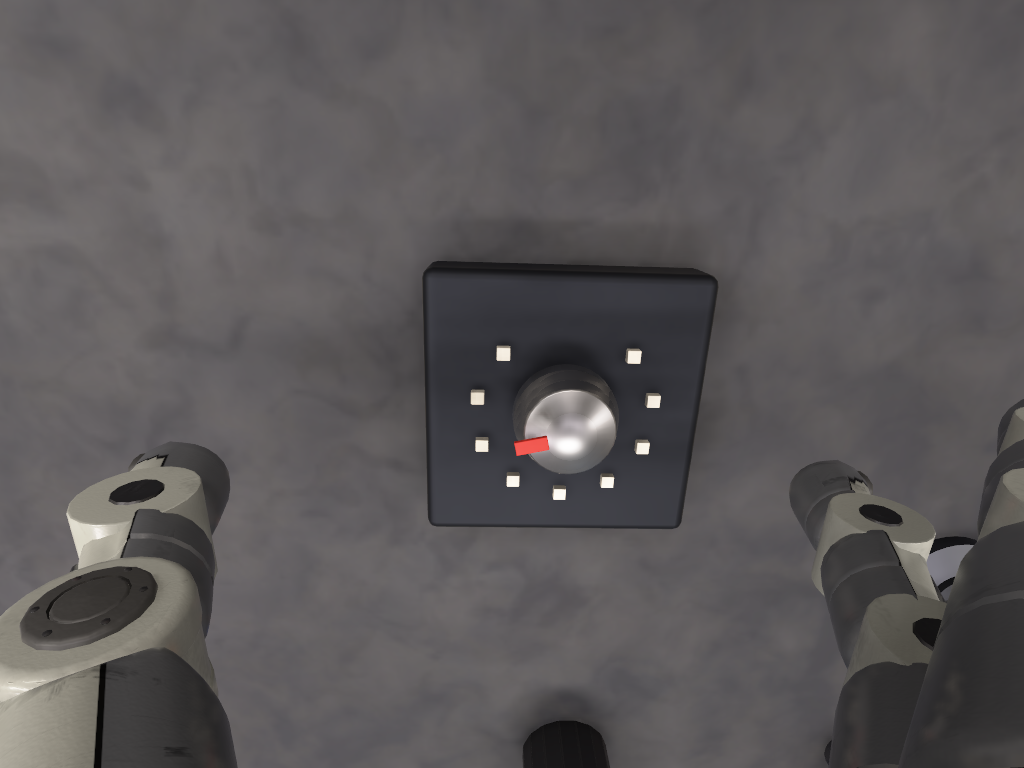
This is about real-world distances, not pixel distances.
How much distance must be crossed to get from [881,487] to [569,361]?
204mm

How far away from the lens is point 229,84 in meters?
0.23

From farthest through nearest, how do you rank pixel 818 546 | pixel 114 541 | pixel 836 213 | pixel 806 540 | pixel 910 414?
1. pixel 806 540
2. pixel 910 414
3. pixel 836 213
4. pixel 818 546
5. pixel 114 541

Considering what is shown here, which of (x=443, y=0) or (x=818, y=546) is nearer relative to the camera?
(x=818, y=546)

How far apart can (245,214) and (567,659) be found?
0.31m

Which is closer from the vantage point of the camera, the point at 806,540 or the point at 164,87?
the point at 164,87

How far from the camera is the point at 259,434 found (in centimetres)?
28.6

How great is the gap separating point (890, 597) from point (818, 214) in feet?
0.69

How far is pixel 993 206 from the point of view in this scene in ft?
0.84

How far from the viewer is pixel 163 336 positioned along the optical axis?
26.7 centimetres

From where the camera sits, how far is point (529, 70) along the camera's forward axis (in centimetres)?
23.2

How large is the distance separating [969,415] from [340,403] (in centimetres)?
33.5

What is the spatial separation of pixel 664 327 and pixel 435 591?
203 mm

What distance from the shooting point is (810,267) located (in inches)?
10.40

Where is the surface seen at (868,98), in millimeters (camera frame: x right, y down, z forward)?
(157, -126, 240)

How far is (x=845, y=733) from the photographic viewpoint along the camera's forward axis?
8.2cm

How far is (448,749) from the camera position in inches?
14.44

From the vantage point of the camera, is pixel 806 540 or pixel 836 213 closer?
pixel 836 213

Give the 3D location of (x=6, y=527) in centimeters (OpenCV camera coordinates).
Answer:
(-27.8, 7.9, 30.0)

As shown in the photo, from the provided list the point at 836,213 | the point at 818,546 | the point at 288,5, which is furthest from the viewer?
the point at 836,213

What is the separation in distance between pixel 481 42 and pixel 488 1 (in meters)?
0.01

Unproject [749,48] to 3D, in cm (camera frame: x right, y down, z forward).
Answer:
(10.1, -14.3, 23.2)

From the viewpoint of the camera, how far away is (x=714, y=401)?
0.940 feet
